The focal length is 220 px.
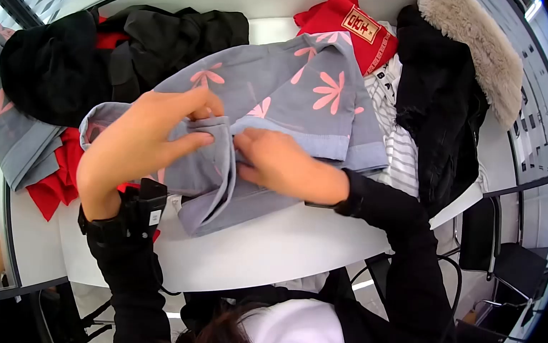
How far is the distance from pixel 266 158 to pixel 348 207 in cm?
11.5

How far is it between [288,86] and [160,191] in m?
0.252

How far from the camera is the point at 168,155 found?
0.517 feet

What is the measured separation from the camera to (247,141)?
26.3 cm

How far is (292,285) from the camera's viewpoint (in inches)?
13.82

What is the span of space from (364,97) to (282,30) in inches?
8.02

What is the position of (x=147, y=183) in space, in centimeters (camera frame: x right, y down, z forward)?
(-12.4, 1.4, 19.2)

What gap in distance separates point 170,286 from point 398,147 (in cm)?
43.2

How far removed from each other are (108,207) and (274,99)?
28.0 cm

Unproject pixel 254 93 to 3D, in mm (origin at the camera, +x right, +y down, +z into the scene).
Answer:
(-29, -129, 347)

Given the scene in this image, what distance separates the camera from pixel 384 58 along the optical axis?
1.157 feet

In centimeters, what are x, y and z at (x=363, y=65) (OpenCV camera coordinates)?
(17.7, -19.3, 35.6)

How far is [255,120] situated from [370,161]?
0.186m

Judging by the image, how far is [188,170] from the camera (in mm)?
265

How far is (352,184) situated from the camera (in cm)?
25.0

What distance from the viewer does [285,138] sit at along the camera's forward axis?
10.35 inches

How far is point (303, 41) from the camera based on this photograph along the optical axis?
0.361 m

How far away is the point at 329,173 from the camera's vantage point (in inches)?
9.96
